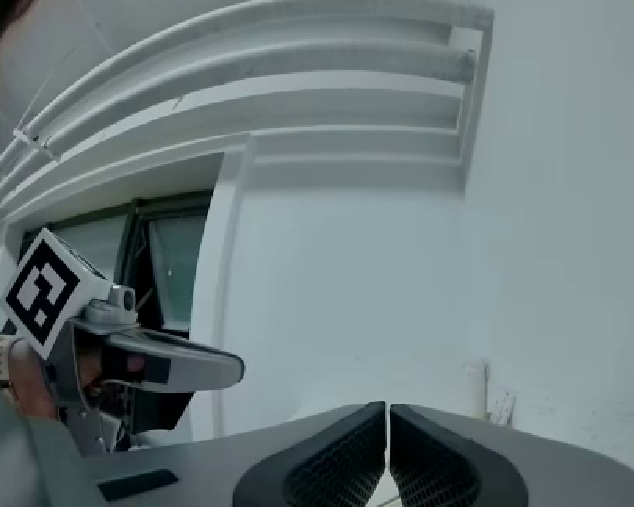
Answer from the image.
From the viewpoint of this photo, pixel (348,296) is 81.1 cm away.
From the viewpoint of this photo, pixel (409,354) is 70.3 cm away.
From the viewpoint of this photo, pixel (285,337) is 82.2 cm away.
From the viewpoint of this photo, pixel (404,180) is 90.1 cm away.
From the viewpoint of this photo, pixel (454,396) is 61.6 cm away.
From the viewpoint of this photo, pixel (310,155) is 103.1 cm away.
